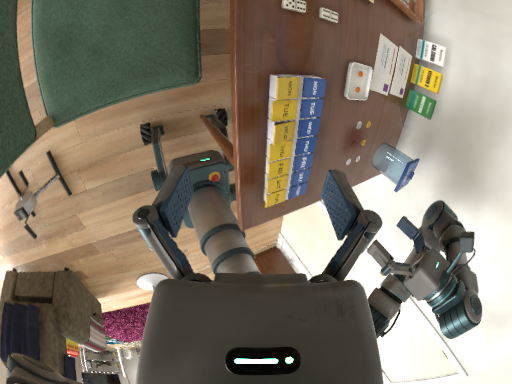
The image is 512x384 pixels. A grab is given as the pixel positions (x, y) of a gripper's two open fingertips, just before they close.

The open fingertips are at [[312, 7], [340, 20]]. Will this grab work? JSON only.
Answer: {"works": true}

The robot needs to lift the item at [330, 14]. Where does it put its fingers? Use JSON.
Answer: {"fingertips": [[326, 25], [328, 5]]}

